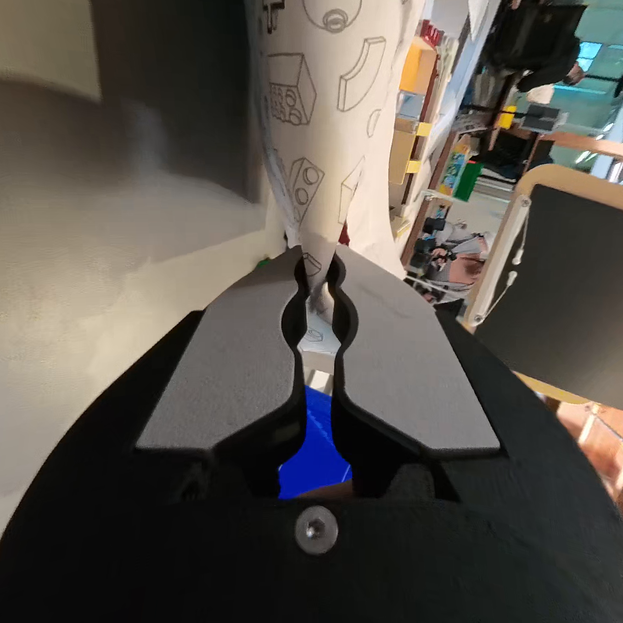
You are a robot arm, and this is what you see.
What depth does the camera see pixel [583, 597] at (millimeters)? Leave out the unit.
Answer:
47
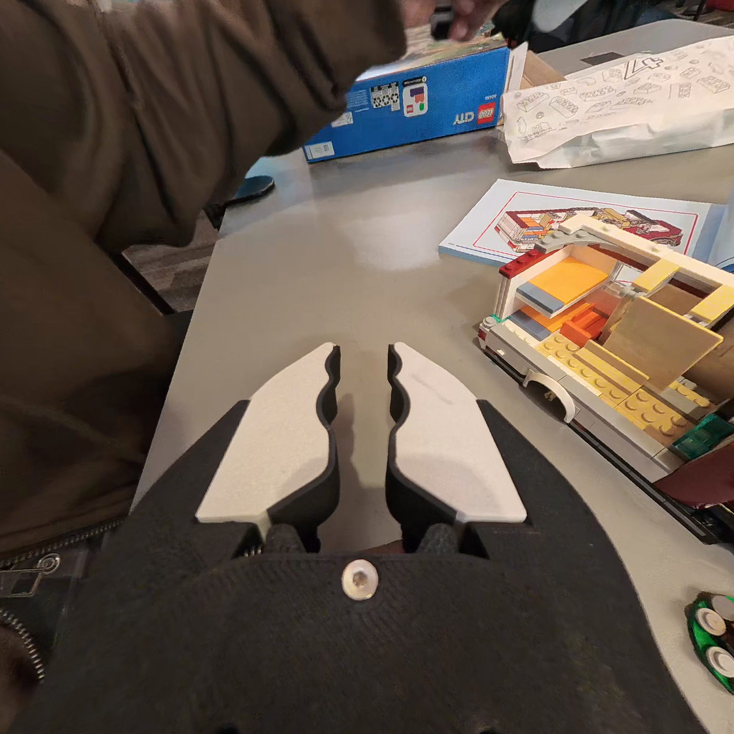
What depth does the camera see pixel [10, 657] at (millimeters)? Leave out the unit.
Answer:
138
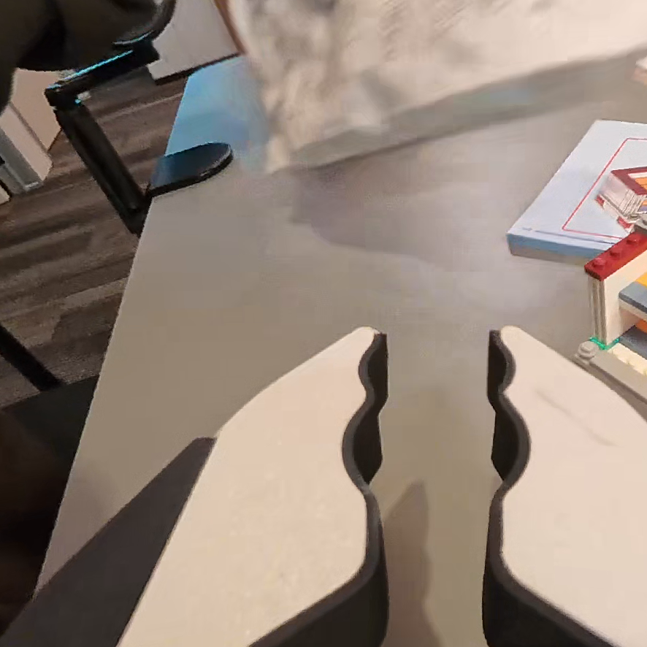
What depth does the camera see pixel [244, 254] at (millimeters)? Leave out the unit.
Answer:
398
